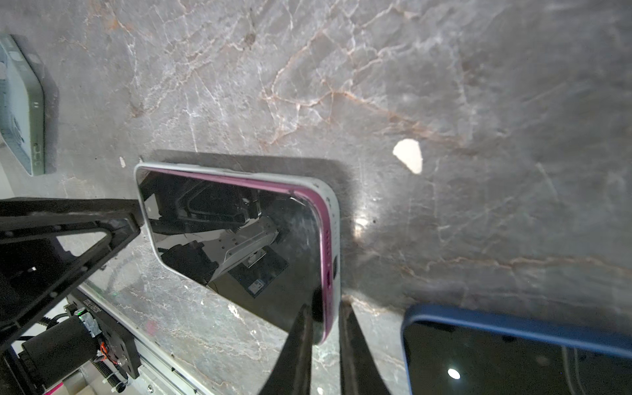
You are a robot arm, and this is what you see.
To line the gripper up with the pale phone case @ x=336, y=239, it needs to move 0.3 inches right.
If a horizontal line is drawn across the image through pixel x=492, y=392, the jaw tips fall above it.
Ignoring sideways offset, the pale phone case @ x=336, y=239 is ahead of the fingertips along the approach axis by 0.6 inches.
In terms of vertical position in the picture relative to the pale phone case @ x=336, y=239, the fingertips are further down.
